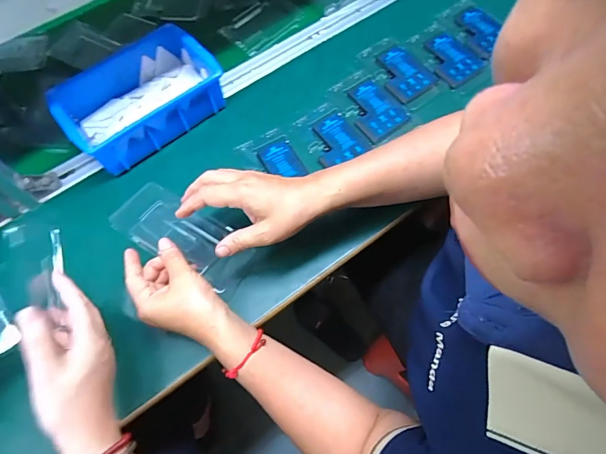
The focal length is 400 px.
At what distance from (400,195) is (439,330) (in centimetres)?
18.5

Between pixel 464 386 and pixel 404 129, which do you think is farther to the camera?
pixel 404 129

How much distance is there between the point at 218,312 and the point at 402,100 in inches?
14.91

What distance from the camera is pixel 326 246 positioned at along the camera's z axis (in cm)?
50.0

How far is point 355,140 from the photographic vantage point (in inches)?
21.10

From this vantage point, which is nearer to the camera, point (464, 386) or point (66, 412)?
point (464, 386)

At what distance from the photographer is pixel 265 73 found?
23.93 inches

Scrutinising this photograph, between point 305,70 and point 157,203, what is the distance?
0.289 meters

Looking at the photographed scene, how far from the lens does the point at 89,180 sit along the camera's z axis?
54.0 cm

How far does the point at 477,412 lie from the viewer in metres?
0.219

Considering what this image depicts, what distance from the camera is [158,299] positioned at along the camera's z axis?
40.0 cm

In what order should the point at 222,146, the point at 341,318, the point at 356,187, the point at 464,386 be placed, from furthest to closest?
the point at 341,318 > the point at 222,146 > the point at 356,187 > the point at 464,386

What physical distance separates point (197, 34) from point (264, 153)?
0.804 feet

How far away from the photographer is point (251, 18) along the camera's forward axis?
64.3cm

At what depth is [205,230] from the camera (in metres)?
0.492

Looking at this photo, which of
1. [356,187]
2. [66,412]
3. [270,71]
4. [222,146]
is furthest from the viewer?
[270,71]

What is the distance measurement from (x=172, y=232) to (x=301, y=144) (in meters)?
0.203

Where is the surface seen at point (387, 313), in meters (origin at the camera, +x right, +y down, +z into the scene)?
(0.127, 0.131, 0.605)

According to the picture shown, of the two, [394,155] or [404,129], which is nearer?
[394,155]

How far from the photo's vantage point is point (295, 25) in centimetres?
63.3

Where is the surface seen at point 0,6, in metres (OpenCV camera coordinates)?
(-0.281, -0.205, 0.373)

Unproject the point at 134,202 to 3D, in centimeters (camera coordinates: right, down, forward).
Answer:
(-20.0, -2.9, 47.5)

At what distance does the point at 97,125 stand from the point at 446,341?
0.516 m
